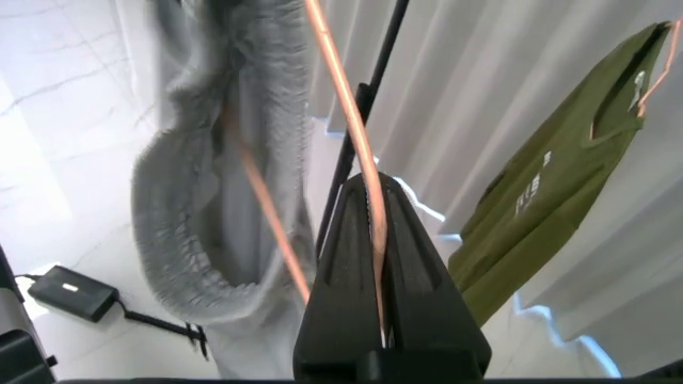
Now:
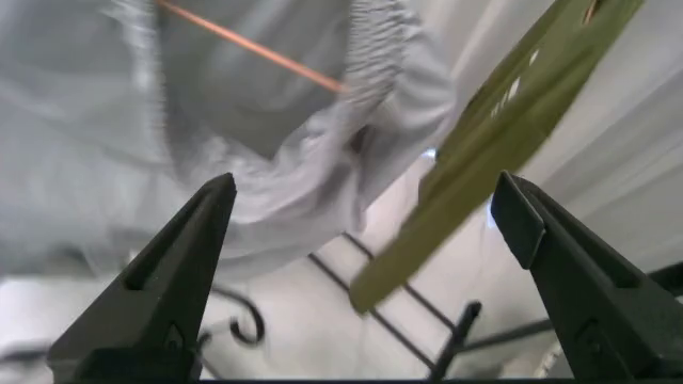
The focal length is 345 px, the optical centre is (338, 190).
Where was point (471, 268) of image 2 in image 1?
[499, 356]
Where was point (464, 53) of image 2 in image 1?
[486, 149]
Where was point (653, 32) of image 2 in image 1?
[655, 138]
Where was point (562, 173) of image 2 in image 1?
[587, 262]
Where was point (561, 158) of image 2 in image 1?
[584, 247]
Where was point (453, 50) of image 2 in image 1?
[475, 146]
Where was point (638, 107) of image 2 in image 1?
[653, 202]
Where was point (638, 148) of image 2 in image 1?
[659, 241]
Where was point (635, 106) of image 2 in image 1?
[649, 201]
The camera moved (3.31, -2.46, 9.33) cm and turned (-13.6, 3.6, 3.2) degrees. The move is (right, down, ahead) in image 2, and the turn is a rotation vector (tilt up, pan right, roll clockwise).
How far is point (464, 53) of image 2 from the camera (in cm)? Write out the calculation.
In image 1: (486, 149)
Lens distortion: small
Without the rotation = (486, 149) rotated by (13.6, -3.6, -3.2) degrees = (464, 56)
Disparity in y = 56 - 53 = 3 px, too small to triangulate
Depth by eye ~ 114.0 cm
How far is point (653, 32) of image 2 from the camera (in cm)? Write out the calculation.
In image 1: (655, 138)
Lens distortion: too large to triangulate
Depth by eye ~ 79.3 cm
